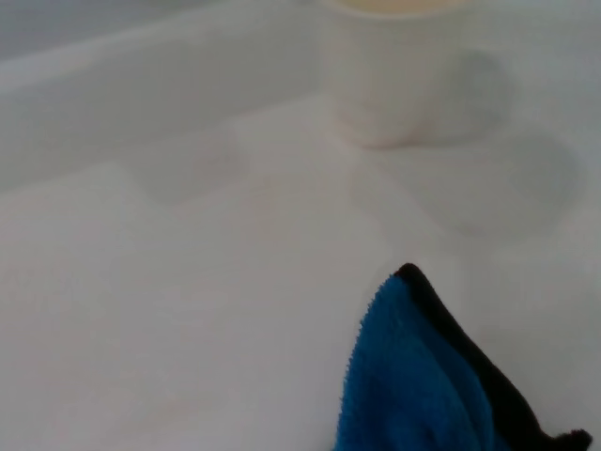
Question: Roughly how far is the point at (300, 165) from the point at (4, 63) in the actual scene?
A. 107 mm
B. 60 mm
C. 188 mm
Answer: C

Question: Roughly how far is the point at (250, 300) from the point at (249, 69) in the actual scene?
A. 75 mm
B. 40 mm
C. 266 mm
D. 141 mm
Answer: D

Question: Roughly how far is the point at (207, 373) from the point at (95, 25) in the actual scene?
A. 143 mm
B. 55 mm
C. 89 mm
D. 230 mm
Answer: D

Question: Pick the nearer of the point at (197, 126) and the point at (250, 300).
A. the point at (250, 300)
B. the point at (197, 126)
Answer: A

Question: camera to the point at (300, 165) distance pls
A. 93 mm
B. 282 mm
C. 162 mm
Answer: B

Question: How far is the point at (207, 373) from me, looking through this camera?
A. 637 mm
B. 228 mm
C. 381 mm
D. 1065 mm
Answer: B

